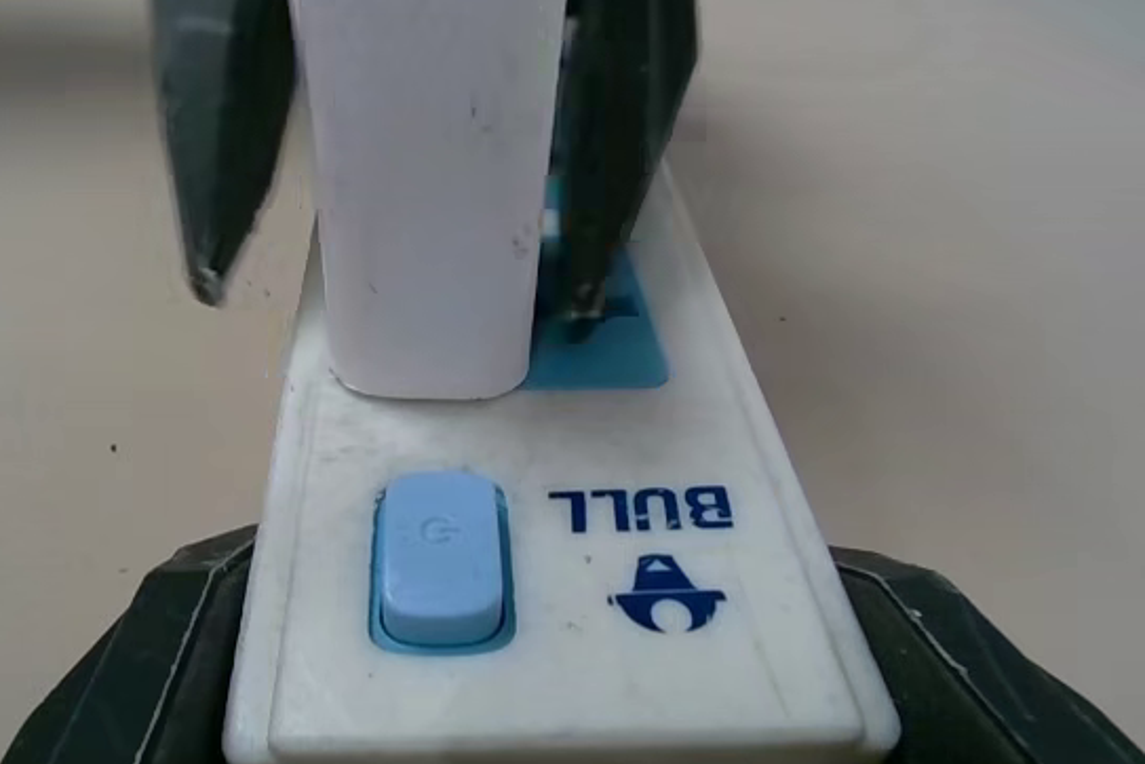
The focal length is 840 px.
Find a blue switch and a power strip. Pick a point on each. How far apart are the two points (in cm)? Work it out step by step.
Blue switch: at (433, 558), depth ≈ 7.3 cm
Power strip: at (557, 604), depth ≈ 7.3 cm
Difference in the image plane ≈ 1.2 cm
Depth difference = 7.3 - 7.3 = 0.0 cm
Straight-line distance = sqrt(difference in the image plane^2 + depth difference^2) = sqrt(1.2^2 + 0.0^2) = 1.2 cm
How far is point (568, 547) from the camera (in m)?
0.08
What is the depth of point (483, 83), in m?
0.07
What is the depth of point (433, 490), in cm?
7.8
